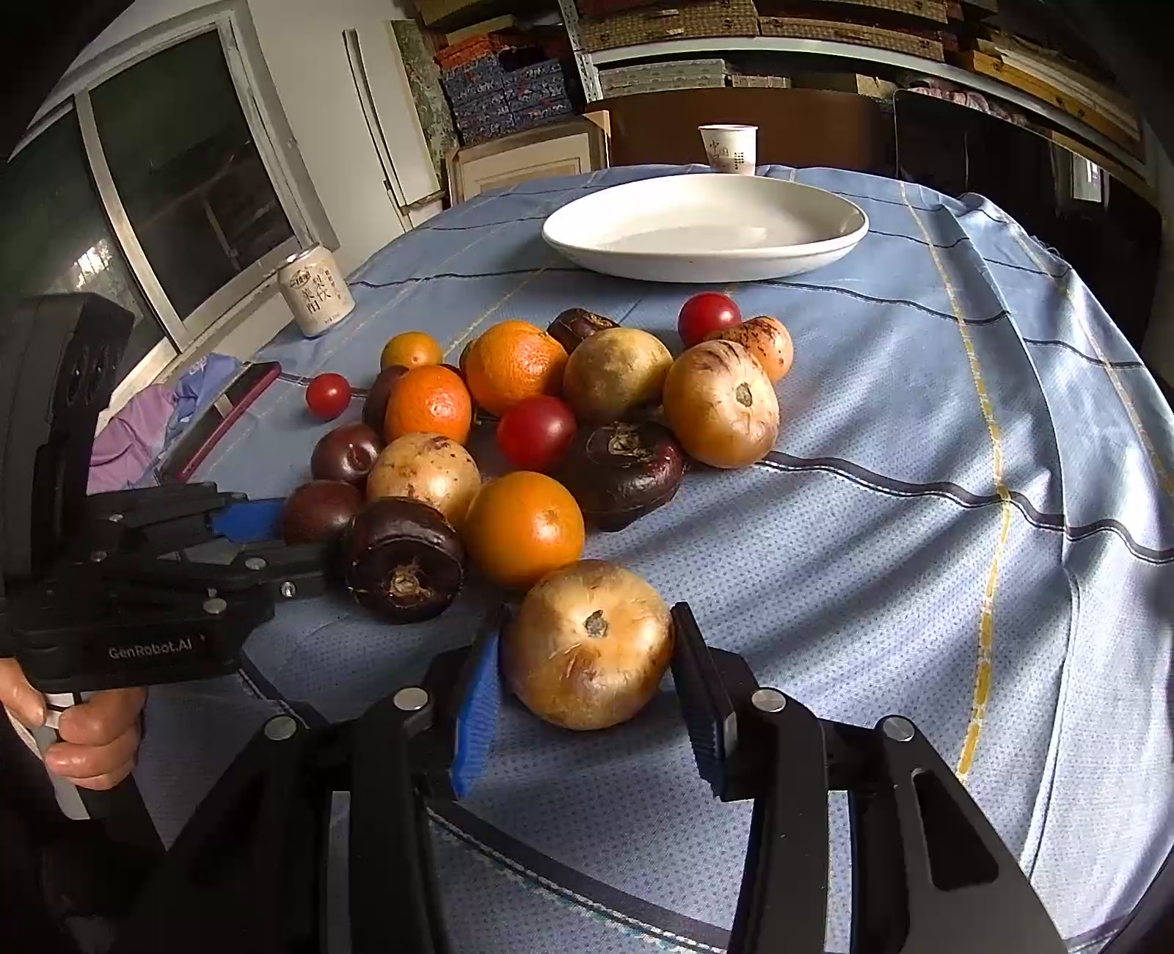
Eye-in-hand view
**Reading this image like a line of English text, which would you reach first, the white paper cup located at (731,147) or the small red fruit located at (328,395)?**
the small red fruit

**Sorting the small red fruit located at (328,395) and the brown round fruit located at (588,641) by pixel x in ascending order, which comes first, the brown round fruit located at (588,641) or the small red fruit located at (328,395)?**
the small red fruit

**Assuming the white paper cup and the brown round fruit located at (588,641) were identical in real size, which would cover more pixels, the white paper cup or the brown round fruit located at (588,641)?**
the brown round fruit

